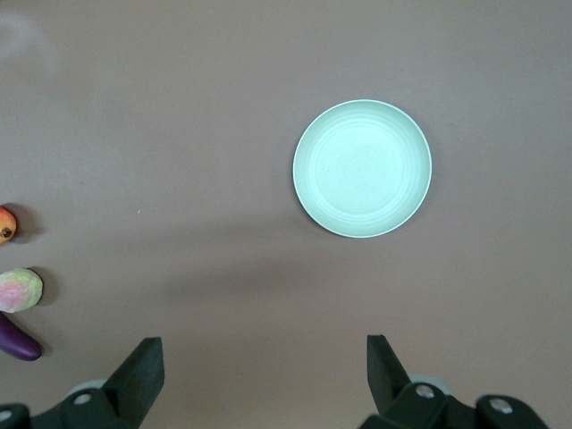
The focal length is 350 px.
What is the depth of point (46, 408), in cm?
69.6
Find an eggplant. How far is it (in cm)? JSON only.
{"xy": [16, 343], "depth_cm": 64.4}
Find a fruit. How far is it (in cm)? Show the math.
Position in the image: (6, 218)
Edge pixels: (8, 211), (8, 240)
Span in pixels = 240 - 211 = 29 px
Actual span ≈ 5.3 cm
Depth = focal length * actual span / span in pixels = 350 * 5.3 / 29 = 64.0 cm
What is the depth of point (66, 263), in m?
0.653
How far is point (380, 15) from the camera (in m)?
0.558
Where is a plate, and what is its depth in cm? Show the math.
Position in the image: (362, 158)
Edge pixels: (293, 168), (431, 168)
Span in pixels = 431 - 293 = 138 px
Actual span ≈ 22.6 cm
Depth = focal length * actual span / span in pixels = 350 * 22.6 / 138 = 57.3 cm
